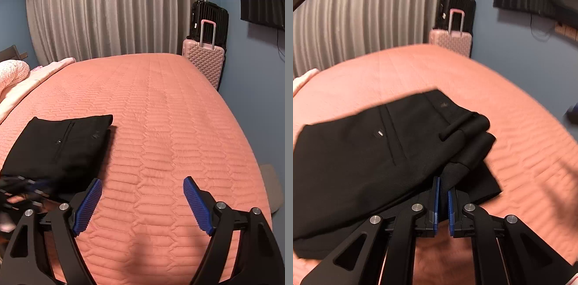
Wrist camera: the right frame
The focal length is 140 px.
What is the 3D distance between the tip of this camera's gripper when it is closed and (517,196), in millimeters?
97

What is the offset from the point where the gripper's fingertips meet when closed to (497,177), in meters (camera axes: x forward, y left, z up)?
(0.030, -0.071, -0.004)

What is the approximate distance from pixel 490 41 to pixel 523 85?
50.7 cm

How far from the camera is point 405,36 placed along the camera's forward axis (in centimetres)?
105.2

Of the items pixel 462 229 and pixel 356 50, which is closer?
pixel 462 229

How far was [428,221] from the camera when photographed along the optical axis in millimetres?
64

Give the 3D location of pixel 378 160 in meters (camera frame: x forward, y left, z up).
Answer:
(0.179, 0.079, -0.024)

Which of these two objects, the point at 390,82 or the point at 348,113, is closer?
the point at 348,113

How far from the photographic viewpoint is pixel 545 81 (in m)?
0.584

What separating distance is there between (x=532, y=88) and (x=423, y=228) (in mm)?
1017

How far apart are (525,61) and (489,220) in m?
1.043

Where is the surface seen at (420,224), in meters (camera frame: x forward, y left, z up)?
(0.062, 0.008, -0.043)

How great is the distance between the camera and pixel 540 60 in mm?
555

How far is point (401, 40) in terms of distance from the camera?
1072mm

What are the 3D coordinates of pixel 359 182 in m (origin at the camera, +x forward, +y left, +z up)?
(0.154, 0.100, -0.051)

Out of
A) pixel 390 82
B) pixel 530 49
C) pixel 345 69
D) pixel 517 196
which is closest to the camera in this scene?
pixel 517 196

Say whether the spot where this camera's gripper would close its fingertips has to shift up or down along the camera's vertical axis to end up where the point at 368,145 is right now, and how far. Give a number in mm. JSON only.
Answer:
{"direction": "up", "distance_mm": 36}

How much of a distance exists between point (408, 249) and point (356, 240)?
0.027 meters

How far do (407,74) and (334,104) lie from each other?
22.6 centimetres

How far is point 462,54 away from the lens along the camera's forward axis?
3.572ft

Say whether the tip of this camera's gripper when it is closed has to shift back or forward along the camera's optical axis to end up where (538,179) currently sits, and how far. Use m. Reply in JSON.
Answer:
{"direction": "forward", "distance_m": 0.024}

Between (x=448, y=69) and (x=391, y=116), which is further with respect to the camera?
(x=448, y=69)

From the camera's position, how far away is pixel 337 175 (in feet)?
0.530

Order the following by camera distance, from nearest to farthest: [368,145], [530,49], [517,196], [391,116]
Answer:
[517,196] < [368,145] < [391,116] < [530,49]

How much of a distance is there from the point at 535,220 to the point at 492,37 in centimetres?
128.1

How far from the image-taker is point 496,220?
0.064 m

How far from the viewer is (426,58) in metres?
0.502
